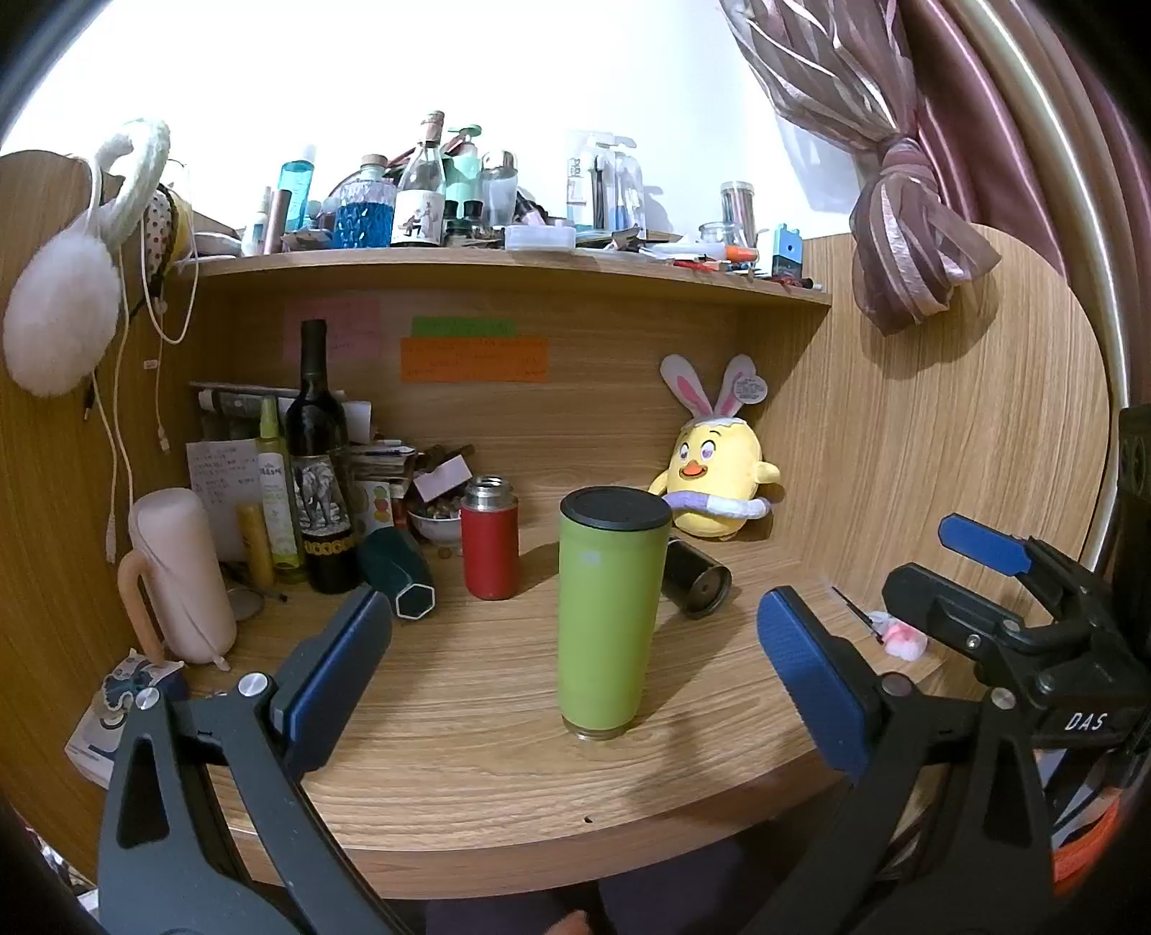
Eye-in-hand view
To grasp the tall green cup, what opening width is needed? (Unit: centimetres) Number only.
5.9
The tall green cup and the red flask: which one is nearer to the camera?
tall green cup
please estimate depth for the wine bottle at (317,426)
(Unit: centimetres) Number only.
39.4
